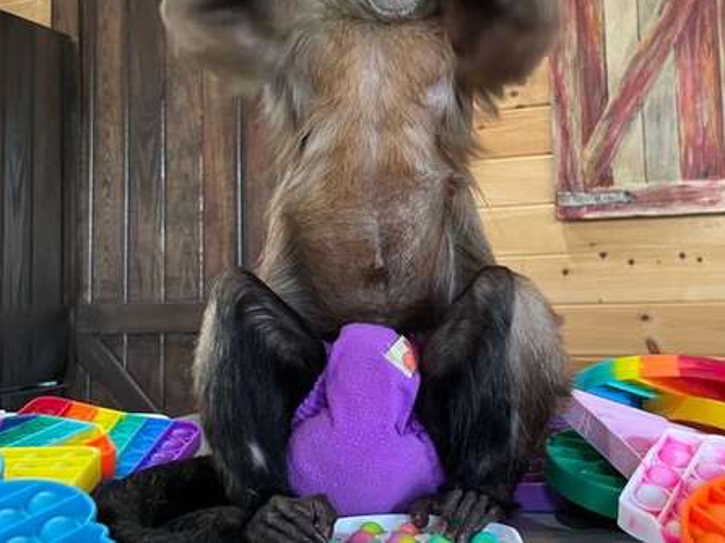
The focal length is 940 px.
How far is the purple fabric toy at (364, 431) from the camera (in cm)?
105.5
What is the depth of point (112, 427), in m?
1.384
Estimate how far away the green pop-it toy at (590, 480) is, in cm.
110.4
